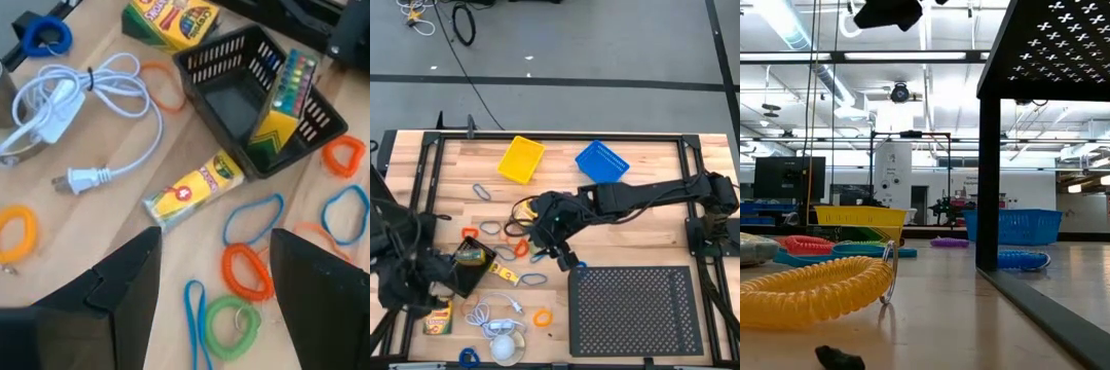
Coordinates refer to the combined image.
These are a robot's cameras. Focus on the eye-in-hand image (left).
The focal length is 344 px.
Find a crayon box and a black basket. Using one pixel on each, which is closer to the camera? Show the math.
Crayon box: pixel (192, 187), depth: about 32.1 cm
Black basket: pixel (219, 69), depth: about 39.1 cm
Comparison: 32.1 < 39.1
Answer: crayon box
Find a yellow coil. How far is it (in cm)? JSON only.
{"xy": [10, 232], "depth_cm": 30.9}
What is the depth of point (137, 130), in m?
0.364
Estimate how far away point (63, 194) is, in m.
0.329
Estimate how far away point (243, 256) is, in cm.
32.3
